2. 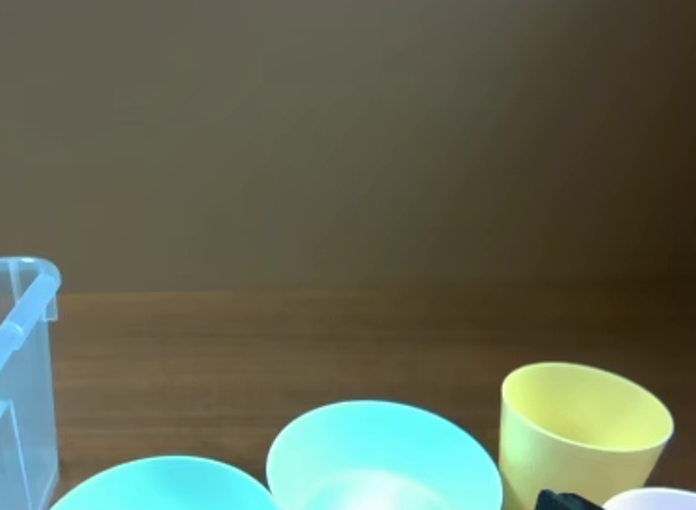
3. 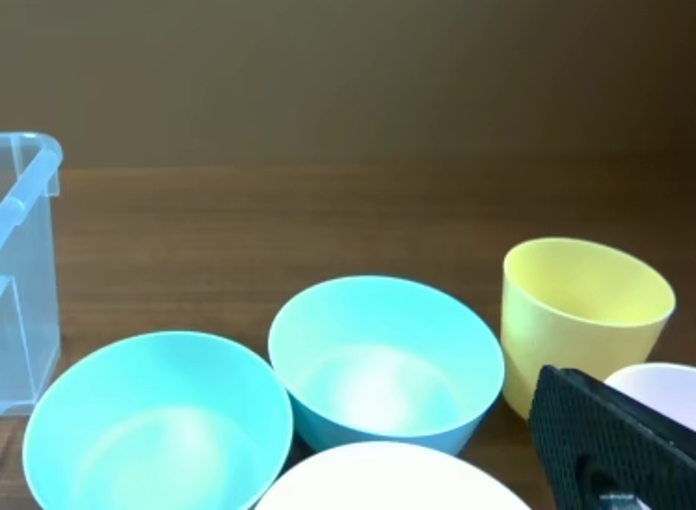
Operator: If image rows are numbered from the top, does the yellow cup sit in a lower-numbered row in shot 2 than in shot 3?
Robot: no
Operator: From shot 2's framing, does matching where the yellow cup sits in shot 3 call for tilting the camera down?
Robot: yes
